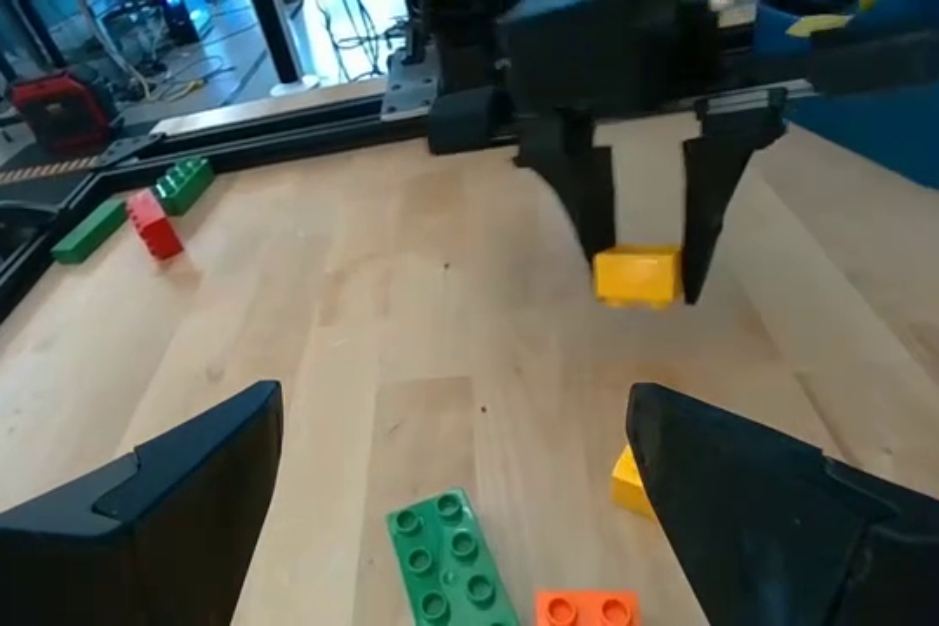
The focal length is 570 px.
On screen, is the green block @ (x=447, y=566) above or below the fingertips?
Below
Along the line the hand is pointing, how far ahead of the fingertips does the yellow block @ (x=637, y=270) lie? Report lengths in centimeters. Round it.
13 centimeters
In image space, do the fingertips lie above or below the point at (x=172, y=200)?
Below
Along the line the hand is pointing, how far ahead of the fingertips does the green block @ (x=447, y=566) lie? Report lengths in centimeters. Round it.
6 centimeters
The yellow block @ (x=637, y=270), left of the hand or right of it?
Right
